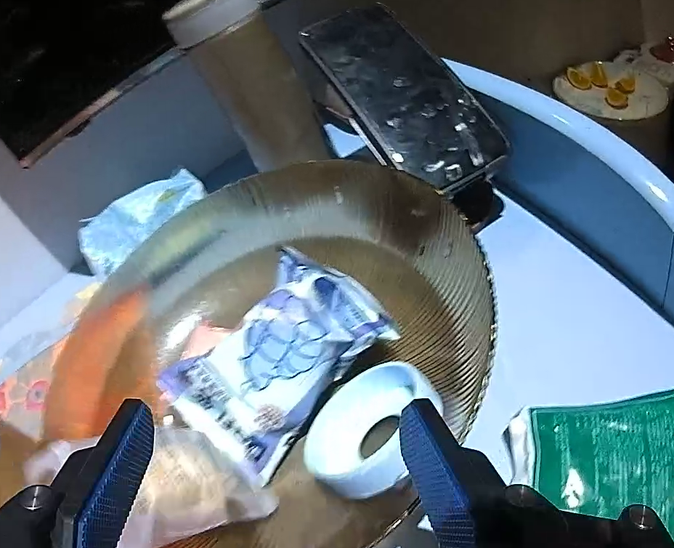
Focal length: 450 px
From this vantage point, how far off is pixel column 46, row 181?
Somewhere near 42.5 cm.

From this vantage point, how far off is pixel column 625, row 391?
Somewhere near 19.3 cm.

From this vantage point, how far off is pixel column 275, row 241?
Somewhere near 34.6 cm.

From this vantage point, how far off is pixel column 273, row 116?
Somewhere near 33.3 cm.

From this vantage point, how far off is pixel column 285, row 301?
Somewhere near 23.7 cm.

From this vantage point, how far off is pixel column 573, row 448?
Somewhere near 17.2 cm.

